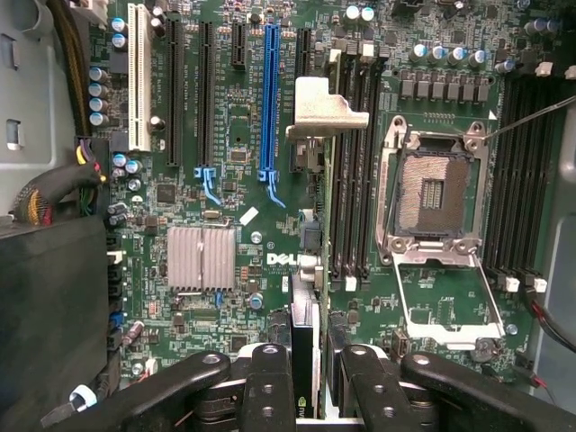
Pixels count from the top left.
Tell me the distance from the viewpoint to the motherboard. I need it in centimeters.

around 24.0 cm

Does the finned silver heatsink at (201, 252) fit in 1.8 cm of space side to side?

no

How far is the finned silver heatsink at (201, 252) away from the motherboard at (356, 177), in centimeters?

around 11.7 cm

